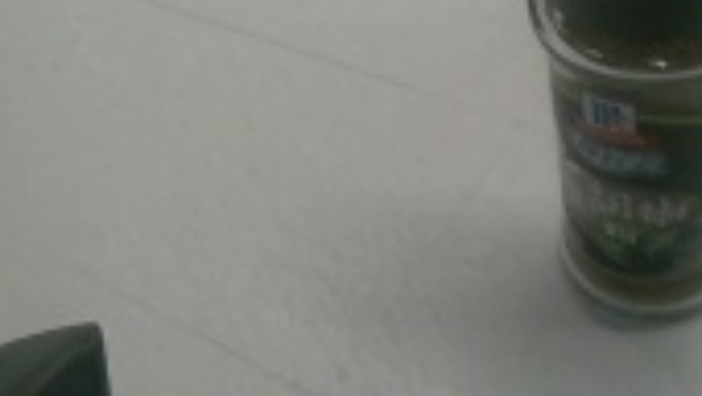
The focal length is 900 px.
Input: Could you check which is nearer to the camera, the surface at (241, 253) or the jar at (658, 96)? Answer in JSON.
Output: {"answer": "jar at (658, 96)"}
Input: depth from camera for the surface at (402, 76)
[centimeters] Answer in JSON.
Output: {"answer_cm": 26.6}
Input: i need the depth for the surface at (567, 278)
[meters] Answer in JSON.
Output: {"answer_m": 0.208}
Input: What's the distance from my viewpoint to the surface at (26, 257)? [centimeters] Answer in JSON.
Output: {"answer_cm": 25.8}
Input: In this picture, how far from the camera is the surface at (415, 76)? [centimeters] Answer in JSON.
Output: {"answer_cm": 26.5}
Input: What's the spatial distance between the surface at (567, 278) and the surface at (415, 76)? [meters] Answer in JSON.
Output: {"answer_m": 0.085}
